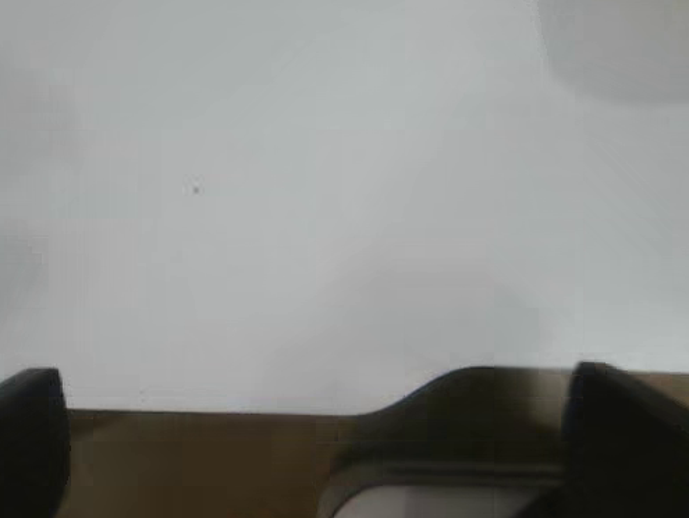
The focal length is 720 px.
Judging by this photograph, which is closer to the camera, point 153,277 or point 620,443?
point 620,443

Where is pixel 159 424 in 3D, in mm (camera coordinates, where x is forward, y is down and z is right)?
(305, 71, -79)

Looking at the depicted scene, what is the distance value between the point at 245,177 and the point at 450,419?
137 mm

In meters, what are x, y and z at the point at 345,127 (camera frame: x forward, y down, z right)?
(0.320, -0.058, 0.001)

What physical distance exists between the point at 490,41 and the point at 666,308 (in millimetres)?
144

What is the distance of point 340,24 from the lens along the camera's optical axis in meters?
0.32

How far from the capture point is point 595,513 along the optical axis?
0.12 metres

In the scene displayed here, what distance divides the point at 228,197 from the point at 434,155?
93 mm

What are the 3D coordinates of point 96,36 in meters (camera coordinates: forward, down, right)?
(0.312, -0.096, -0.108)

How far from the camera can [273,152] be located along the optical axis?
0.32m

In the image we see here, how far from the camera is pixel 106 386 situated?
0.30 meters

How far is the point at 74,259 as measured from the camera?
0.30 meters

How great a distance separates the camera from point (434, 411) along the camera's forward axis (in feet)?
1.02

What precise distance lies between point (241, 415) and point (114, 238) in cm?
9.4

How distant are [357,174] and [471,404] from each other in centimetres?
11.2

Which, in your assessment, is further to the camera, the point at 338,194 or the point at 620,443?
the point at 338,194

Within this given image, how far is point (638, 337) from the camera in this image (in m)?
0.33

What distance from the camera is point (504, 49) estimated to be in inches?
12.96

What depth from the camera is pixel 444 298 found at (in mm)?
319

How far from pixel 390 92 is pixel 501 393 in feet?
0.46
